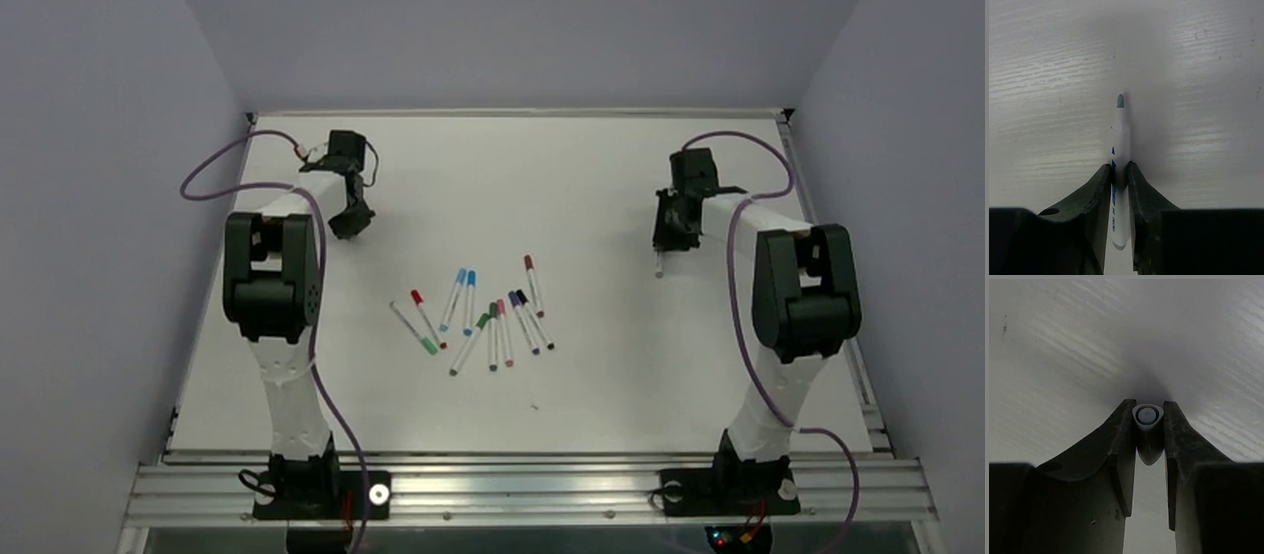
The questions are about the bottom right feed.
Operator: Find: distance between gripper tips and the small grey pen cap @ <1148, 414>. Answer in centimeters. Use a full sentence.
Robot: The gap between the jaw tips and the small grey pen cap @ <1148, 414> is about 2.7 centimetres.
